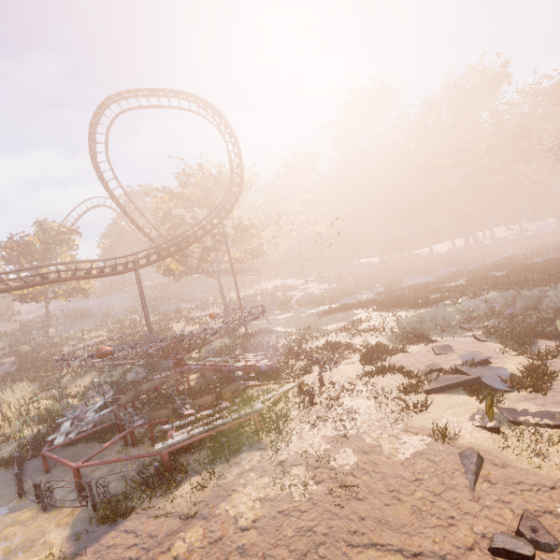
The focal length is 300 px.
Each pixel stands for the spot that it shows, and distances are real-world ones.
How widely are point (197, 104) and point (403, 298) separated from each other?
24621mm

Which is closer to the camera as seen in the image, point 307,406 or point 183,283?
point 307,406

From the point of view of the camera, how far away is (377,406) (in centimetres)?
1075

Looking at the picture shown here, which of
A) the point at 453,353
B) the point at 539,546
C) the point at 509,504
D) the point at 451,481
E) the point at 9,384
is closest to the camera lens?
the point at 539,546

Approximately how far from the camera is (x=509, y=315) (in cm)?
1844

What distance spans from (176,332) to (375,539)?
32.9 m

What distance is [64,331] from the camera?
43.3m

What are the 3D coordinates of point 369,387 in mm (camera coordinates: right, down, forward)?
(3679, 4450, 12345)

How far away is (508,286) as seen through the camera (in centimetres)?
2284

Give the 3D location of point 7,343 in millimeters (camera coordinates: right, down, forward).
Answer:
(-37644, 8803, 40159)

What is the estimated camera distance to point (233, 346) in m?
25.4

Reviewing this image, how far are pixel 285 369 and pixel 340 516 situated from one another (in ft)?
33.7

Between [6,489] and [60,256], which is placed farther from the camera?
[60,256]

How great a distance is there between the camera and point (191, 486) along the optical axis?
8221mm

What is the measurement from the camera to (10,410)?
2036 cm

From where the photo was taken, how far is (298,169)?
6278cm

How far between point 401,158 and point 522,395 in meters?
64.7

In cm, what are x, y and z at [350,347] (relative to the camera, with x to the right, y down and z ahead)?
(445, 433, 1919)

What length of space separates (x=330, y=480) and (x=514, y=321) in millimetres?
16519

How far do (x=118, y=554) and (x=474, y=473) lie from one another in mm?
8274

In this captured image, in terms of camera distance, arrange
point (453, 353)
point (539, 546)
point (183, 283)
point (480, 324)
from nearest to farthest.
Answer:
point (539, 546) → point (453, 353) → point (480, 324) → point (183, 283)

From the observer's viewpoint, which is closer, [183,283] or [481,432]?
[481,432]

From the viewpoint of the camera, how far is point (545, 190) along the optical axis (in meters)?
73.0
